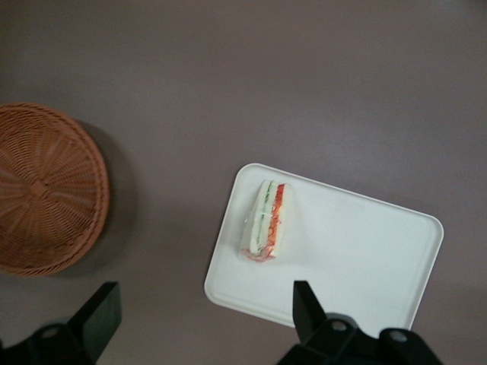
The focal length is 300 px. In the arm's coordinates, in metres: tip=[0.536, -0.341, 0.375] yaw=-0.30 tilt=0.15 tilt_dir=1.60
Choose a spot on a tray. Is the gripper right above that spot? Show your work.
Tray: at (358, 258)
Going straight down, the gripper lands at: (247, 209)
Offset right in the image: about 0.197 m
Offset up in the image: about -0.090 m
Image right, in the arm's axes = (cos(yaw), sin(yaw)) = (cos(-0.30), sin(-0.30)) = (0.955, -0.296)
Image up, in the arm's axes = (-sin(yaw), cos(yaw)) = (0.296, 0.955)
Move = offset right * image right + offset up * image up = 0.197 * (0.955, -0.296) + (-0.090) * (0.296, 0.955) = (0.161, -0.144) m
Target = tip + move = (0.536, -0.341) + (0.161, -0.144) = (0.697, -0.485) m
Distance to move = sqrt(0.161^2 + (-0.144)^2) = 0.216 m
Lined up (within 0.02 m)? 0.216 >= 0.02, so no
